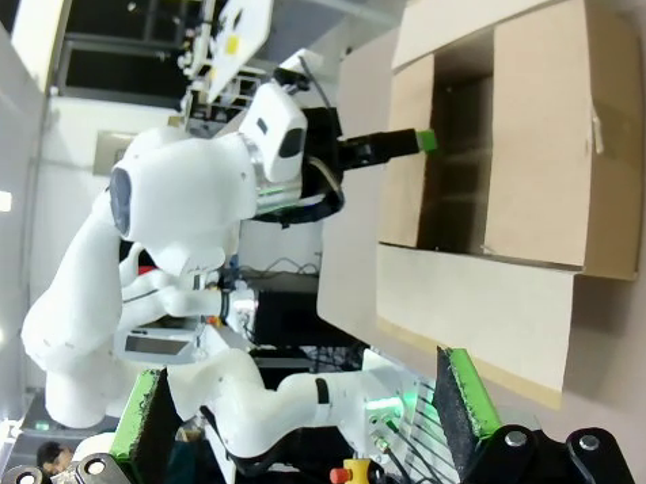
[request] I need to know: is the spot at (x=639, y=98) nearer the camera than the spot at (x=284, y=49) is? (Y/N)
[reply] Y
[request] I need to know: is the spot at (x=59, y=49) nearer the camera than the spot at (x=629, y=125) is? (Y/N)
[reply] N
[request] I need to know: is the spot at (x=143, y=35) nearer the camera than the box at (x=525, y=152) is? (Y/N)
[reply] N
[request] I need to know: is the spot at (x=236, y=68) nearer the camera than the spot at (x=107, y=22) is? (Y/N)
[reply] Y
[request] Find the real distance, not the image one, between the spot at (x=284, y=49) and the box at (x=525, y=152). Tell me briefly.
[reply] The box at (x=525, y=152) lies at a distance from the spot at (x=284, y=49) of about 3.90 m.
